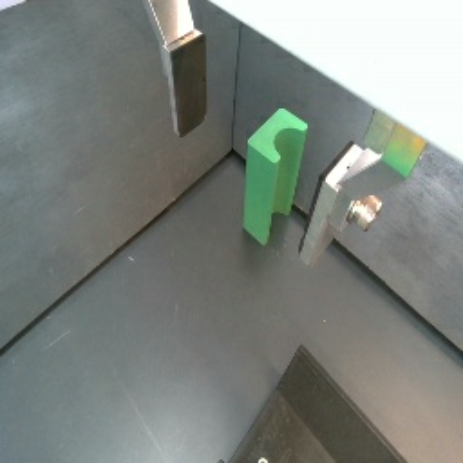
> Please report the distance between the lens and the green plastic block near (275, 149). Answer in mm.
303 mm
